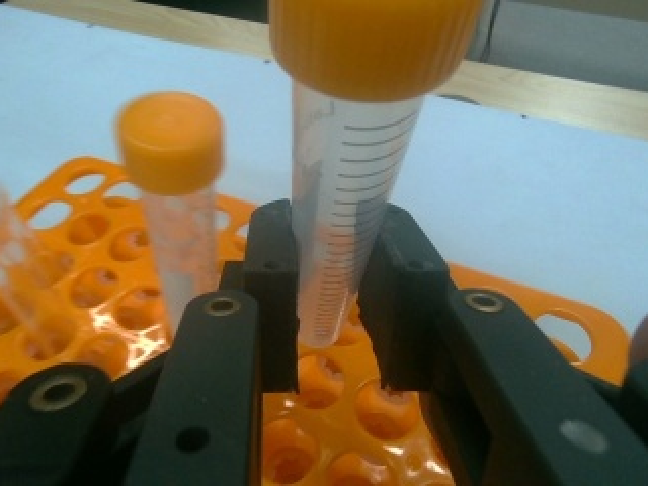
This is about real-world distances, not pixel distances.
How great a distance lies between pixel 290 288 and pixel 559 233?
0.687ft

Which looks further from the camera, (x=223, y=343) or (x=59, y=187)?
(x=59, y=187)

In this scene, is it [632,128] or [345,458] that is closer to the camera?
[345,458]

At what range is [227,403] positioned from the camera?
0.052 metres

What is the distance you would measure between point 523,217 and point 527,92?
172 millimetres

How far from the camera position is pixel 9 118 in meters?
0.314

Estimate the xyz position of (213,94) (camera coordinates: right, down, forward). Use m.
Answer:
(-0.085, -0.114, 0.332)

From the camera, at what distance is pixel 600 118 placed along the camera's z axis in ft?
1.126

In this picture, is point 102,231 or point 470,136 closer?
point 102,231

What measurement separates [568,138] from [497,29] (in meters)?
1.306

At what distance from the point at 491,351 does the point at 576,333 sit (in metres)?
0.124

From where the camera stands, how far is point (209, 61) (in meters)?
0.365

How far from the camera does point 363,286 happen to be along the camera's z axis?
96 millimetres

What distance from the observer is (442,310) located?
7.9cm

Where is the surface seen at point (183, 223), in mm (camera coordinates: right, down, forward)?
(-31, -4, 94)

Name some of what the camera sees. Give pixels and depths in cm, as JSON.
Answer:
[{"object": "orange-capped tube", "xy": [351, 152], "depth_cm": 6.0}]

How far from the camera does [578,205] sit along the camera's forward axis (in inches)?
10.01

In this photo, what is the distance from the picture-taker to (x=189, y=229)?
9.7 centimetres
